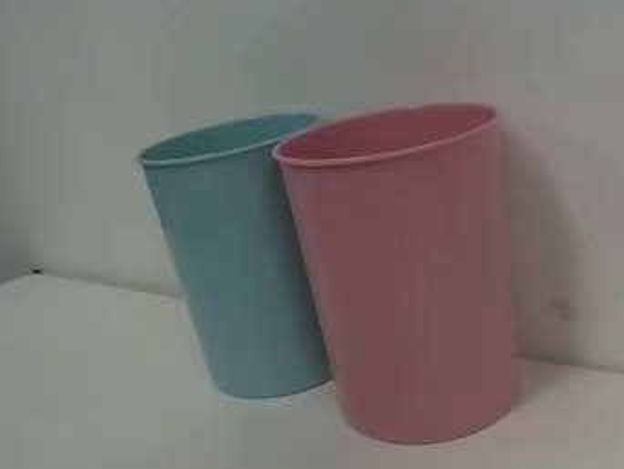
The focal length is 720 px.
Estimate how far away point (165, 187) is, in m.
0.57
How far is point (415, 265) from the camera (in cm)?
47.3
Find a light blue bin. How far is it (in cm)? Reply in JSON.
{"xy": [238, 256], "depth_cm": 58.1}
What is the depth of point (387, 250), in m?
0.47
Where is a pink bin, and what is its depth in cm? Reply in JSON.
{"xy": [407, 272], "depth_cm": 47.6}
